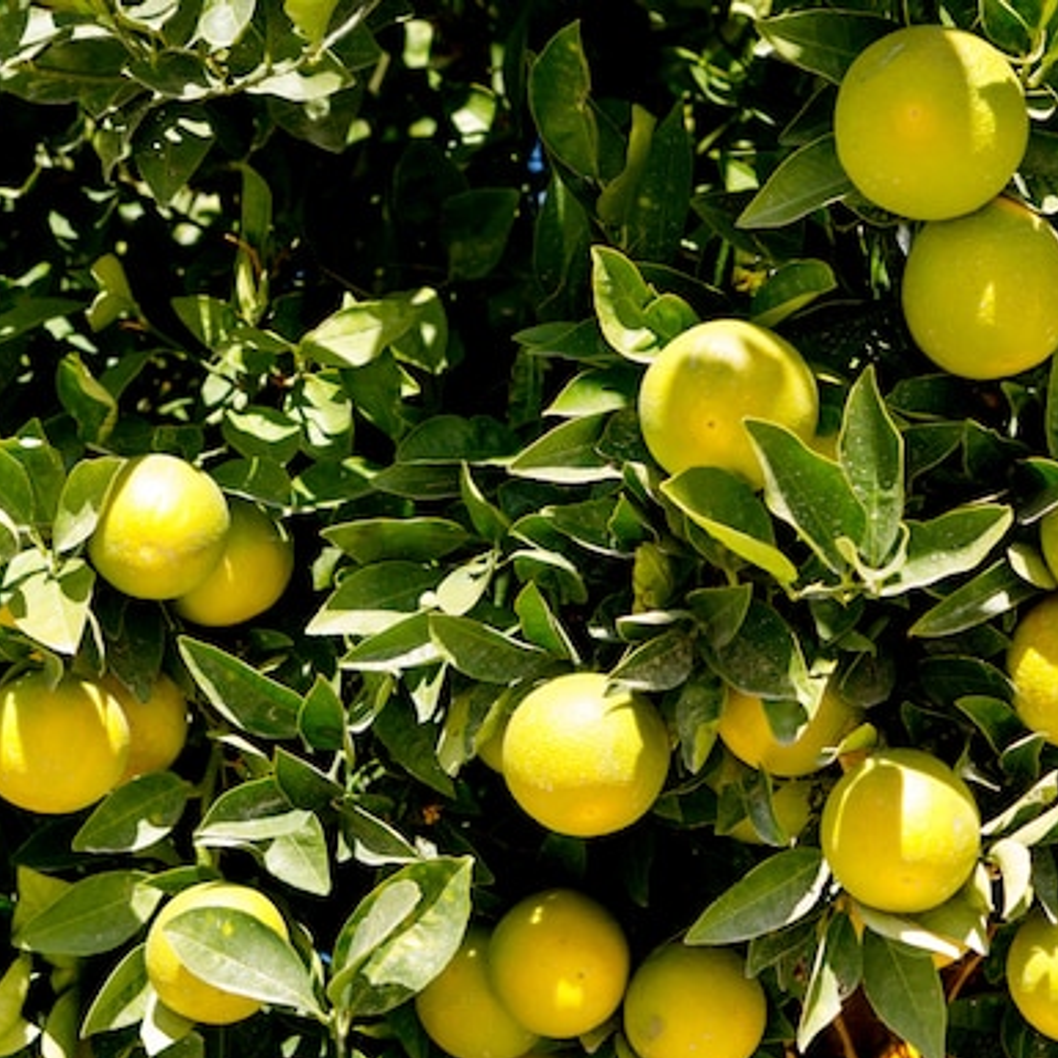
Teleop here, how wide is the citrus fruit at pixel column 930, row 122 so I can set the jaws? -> That'd be about 0.07 meters.
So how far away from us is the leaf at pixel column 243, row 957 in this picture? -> Roughly 1.26 meters from the viewpoint.
